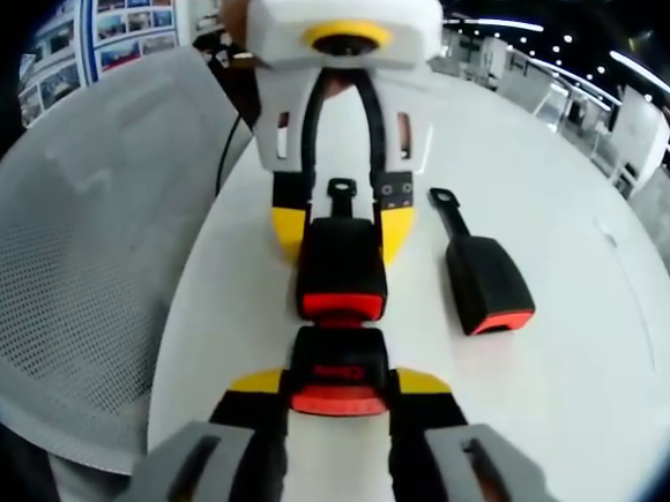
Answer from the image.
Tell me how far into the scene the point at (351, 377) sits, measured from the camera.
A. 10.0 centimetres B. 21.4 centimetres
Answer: A
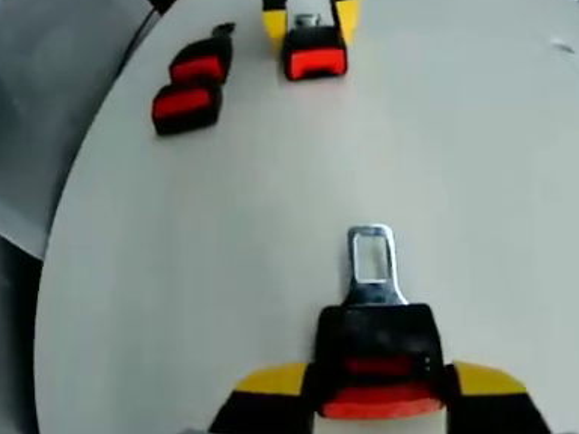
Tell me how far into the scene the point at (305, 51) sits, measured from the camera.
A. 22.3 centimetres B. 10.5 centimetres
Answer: A
